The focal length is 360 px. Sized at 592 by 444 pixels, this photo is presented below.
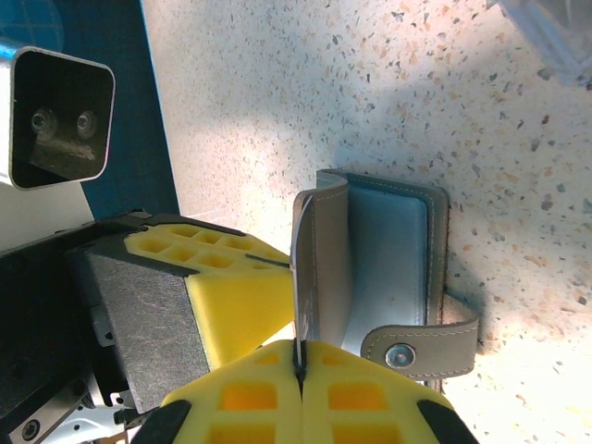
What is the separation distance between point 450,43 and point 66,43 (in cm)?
70.0

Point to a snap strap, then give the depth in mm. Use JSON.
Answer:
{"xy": [407, 353], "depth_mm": 113}

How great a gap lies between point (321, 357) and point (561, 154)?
0.265 ft

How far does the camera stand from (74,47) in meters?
0.608

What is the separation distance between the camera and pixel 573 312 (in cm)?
9.9

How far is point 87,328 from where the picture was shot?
12.8 centimetres

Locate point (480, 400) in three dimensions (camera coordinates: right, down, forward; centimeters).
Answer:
(6.9, 6.6, 13.5)

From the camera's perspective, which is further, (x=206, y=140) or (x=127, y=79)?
(x=127, y=79)

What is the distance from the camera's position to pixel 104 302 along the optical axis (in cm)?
11.5

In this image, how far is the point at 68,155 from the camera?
0.129m

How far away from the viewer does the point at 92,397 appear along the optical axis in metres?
0.134

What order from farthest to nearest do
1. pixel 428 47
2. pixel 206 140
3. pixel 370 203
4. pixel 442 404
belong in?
pixel 206 140 → pixel 370 203 → pixel 428 47 → pixel 442 404

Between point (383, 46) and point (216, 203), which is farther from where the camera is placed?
point (216, 203)

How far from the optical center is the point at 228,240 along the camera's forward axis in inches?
5.56

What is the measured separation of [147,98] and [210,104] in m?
0.390

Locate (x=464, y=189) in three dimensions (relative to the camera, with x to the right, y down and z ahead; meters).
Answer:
(0.057, -0.012, 0.122)

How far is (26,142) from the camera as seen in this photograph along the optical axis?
4.43 inches

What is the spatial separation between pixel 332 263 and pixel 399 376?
6.4 cm
